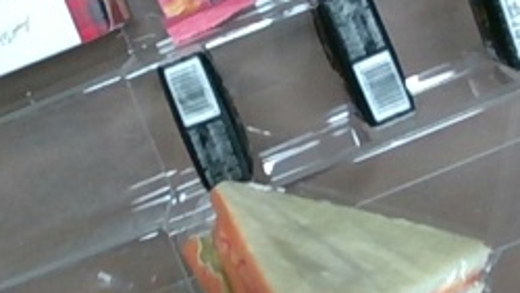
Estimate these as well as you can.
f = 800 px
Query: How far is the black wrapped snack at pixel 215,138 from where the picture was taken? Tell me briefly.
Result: Approximately 41.9 cm.
